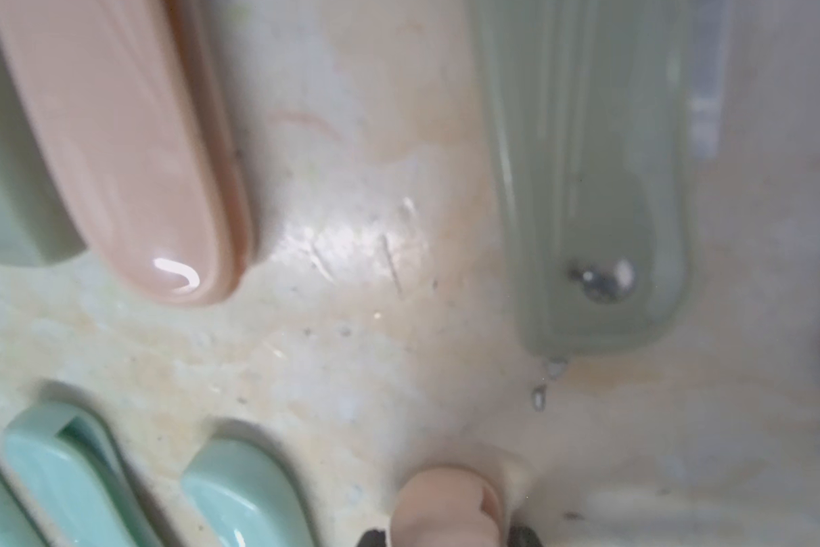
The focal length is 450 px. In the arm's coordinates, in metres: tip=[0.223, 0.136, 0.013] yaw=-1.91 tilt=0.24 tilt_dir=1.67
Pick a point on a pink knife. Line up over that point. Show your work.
Pink knife: pixel (434, 502)
Going straight down, the gripper lands at: (454, 538)
Offset right in the picture ≈ -0.004 m
Offset up in the picture ≈ 0.014 m
Picture right, in the arm's axes = (cos(yaw), sin(yaw)) = (cos(-1.91), sin(-1.91)) = (-0.333, -0.943)
Picture up, in the arm's axes = (-sin(yaw), cos(yaw)) = (0.943, -0.333)
Move = offset right × picture right + offset up × picture up = -0.004 × (-0.333, -0.943) + 0.014 × (0.943, -0.333) = (0.015, -0.001) m
Target = tip + move = (0.223, 0.136) + (0.015, -0.001) = (0.238, 0.135) m
Distance to move = √(0.015² + (-0.001)²) = 0.015 m
Lined up before the move (within 0.02 m)? 0.015 < 0.02, so yes
